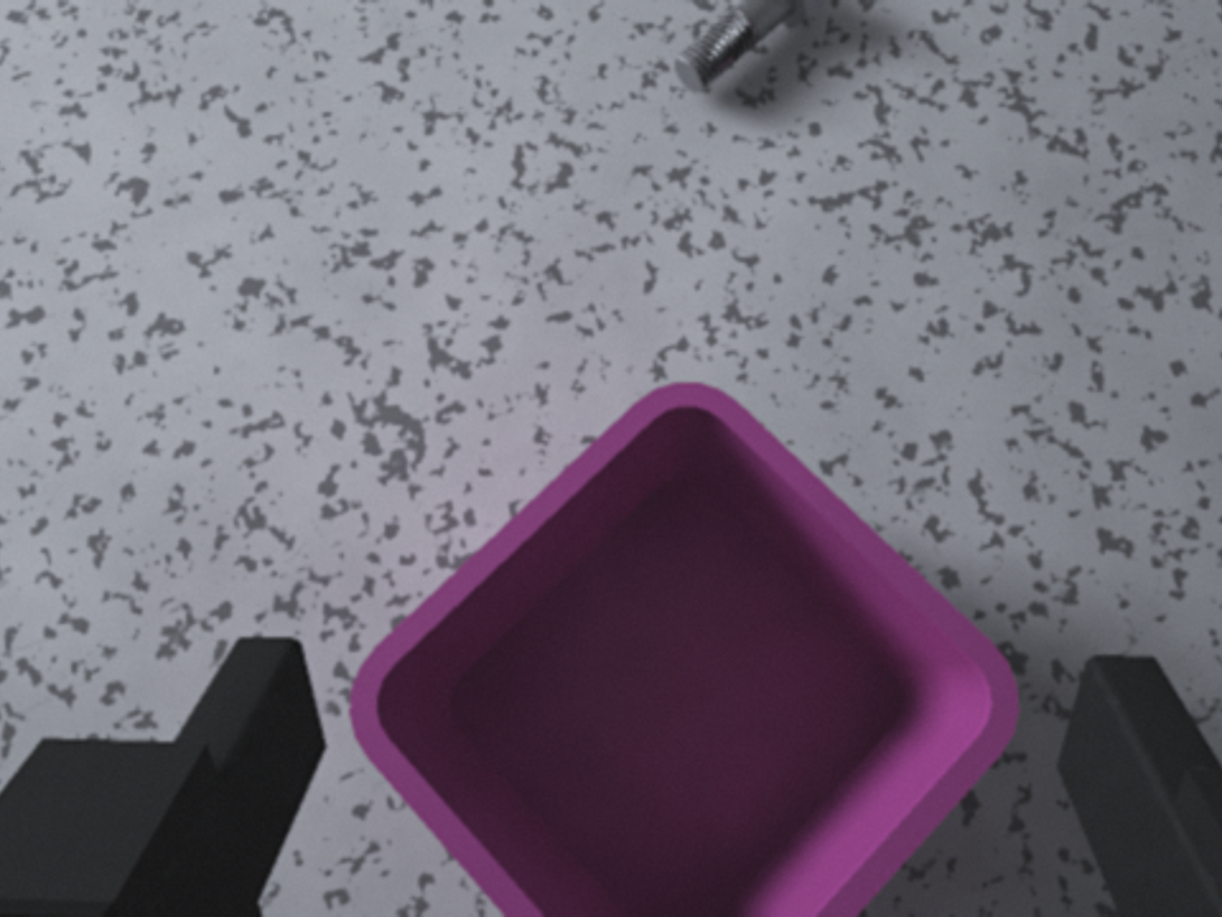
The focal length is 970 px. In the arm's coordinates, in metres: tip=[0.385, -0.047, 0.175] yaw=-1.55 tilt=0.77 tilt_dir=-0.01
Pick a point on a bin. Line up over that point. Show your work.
Bin: pixel (683, 686)
Going straight down, the gripper lands at: (670, 702)
Gap right in the image ~ 0.005 m
Gap up in the image ~ 0.006 m
Image right, in the arm's axes = (cos(yaw), sin(yaw)) = (cos(-1.55), sin(-1.55)) = (0.021, -1.000)
Image up, in the arm's axes = (-sin(yaw), cos(yaw)) = (1.000, 0.021)
Move = gap right * image right + gap up * image up = 0.005 * (0.021, -1.000) + 0.006 * (1.000, 0.021) = (0.006, -0.005) m
Goal = tip + move = (0.385, -0.047) + (0.006, -0.005) = (0.391, -0.052) m
Length of the move = sqrt(0.006**2 + (-0.005)**2) = 0.008 m
Lined up to begin with (within 0.02 m)? 0.008 < 0.02, so yes
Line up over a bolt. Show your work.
Bolt: pixel (737, 39)
Going straight down, the gripper lands at: (670, 702)
Gap right in the image ~ 0.021 m
Gap up in the image ~ 0.239 m
Image right, in the arm's axes = (cos(yaw), sin(yaw)) = (cos(-1.55), sin(-1.55)) = (0.021, -1.000)
Image up, in the arm's axes = (-sin(yaw), cos(yaw)) = (1.000, 0.021)
Move = gap right * image right + gap up * image up = 0.021 * (0.021, -1.000) + 0.239 * (1.000, 0.021) = (0.239, -0.016) m
Goal = tip + move = (0.385, -0.047) + (0.239, -0.016) = (0.624, -0.063) m
Length of the move = sqrt(0.239**2 + (-0.016)**2) = 0.240 m
Lined up to begin with (within 0.02 m)? 0.240 >= 0.02, so no
